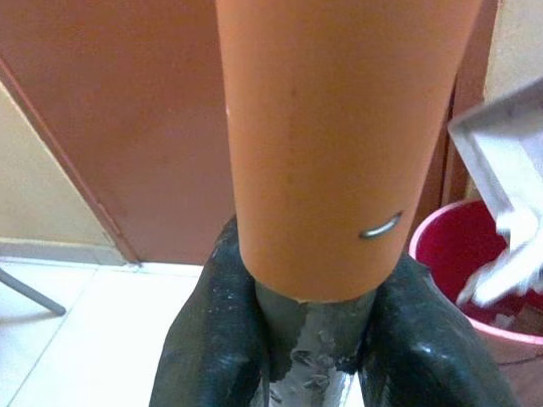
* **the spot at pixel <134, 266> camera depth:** 43.3 in
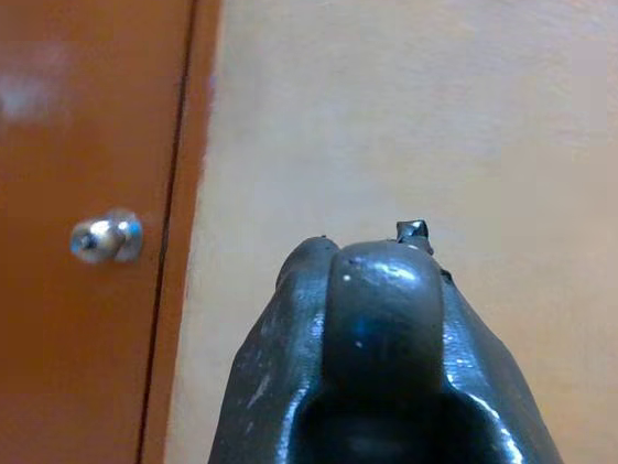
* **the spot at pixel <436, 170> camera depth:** 17.6 in
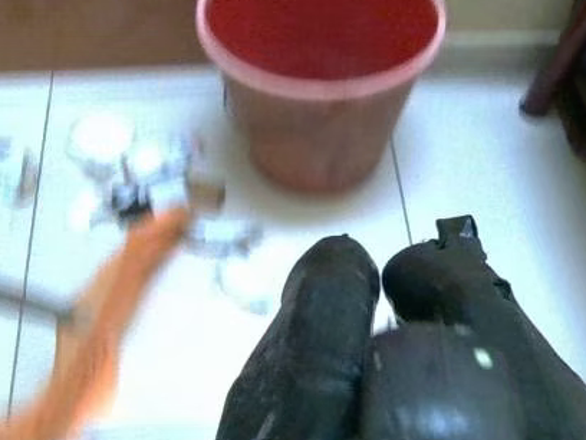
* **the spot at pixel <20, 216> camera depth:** 35.9 in
